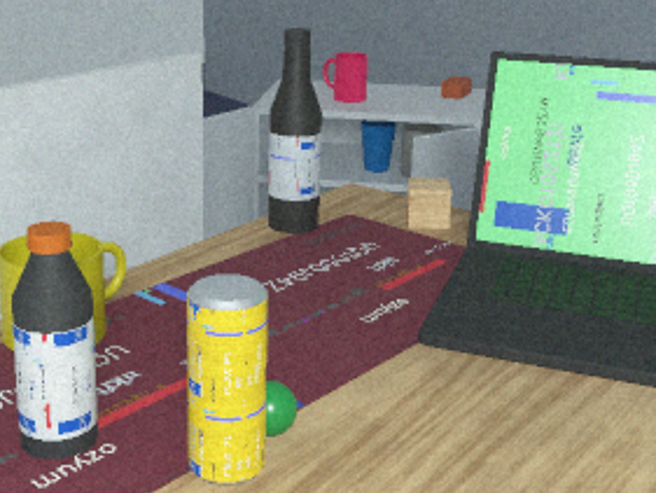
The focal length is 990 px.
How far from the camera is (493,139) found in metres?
1.083

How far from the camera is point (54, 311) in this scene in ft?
2.152

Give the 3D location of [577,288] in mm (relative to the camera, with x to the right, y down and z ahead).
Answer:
(240, 39, 991)

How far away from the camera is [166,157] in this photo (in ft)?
4.756

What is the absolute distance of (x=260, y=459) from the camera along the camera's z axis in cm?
68.1

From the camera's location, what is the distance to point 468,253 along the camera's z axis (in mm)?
1072

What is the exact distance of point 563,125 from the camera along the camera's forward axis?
106.2 cm

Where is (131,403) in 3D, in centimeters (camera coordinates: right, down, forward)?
(-15.4, 12.1, 77.1)

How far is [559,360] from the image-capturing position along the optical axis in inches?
33.52

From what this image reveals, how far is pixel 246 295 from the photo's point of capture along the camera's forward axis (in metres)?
0.639

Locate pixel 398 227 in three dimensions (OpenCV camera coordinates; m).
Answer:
(0.080, -0.024, 1.178)

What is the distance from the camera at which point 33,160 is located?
1244mm
